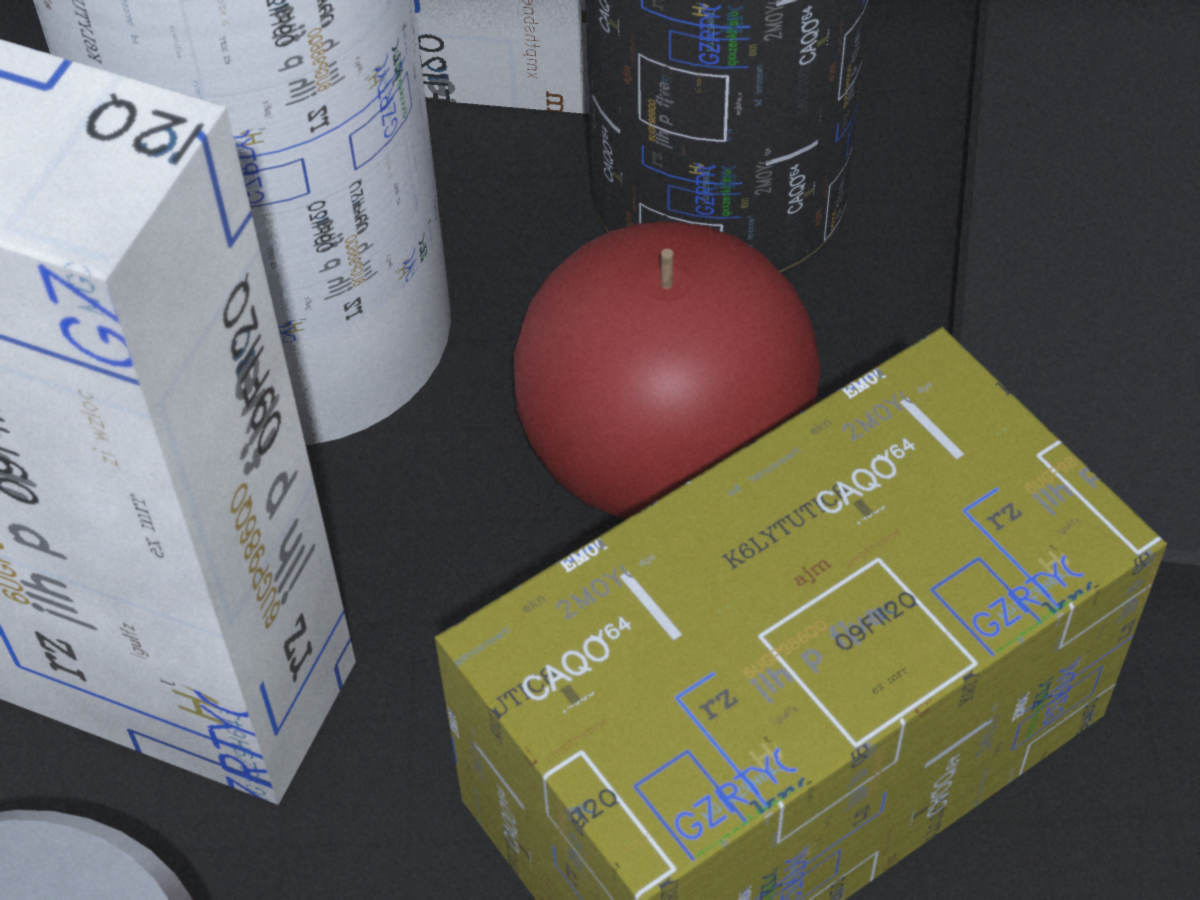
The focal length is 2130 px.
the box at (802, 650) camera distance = 0.39 metres
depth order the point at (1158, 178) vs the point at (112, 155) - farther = The point at (1158, 178)
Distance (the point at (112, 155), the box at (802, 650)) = 0.16 metres
